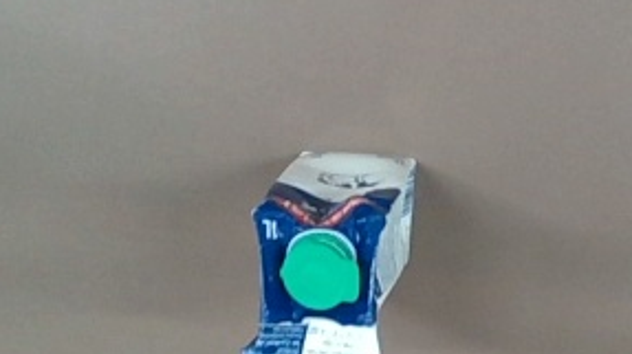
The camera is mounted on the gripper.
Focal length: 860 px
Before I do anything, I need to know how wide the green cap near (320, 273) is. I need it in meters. 0.036 m
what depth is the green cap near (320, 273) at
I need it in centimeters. 39.7 cm
